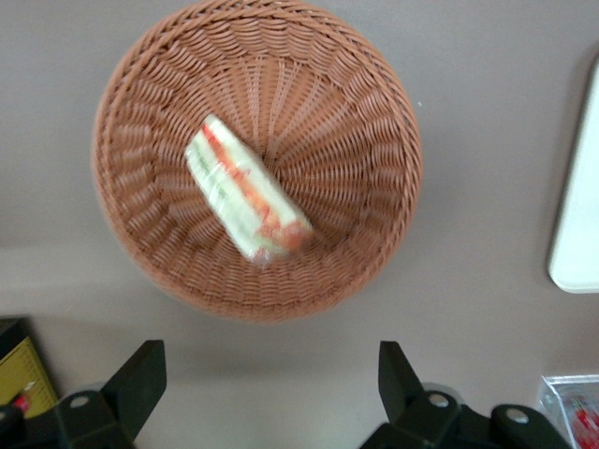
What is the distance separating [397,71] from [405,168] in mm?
94

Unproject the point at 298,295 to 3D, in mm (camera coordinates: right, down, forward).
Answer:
(-4, 69, 381)

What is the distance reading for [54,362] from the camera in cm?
46.7

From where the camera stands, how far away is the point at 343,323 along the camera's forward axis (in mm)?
440

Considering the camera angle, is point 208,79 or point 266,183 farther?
point 208,79

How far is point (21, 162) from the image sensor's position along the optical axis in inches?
14.58

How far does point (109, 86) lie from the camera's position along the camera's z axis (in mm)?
292

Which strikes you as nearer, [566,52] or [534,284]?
[566,52]

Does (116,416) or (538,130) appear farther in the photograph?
(538,130)

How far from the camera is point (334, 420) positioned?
50.0cm

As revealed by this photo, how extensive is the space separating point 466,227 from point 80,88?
41.5cm

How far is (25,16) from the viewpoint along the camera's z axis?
32.2cm

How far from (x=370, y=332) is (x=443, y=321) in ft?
0.291

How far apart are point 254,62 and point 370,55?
0.108 metres

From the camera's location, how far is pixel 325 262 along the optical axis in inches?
15.29

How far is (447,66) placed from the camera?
0.334 metres

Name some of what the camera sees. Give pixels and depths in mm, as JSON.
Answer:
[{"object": "sandwich", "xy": [248, 200], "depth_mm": 276}, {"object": "basket", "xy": [374, 112], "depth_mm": 326}]

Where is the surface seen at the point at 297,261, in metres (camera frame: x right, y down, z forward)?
(-0.005, 0.035, 0.399)
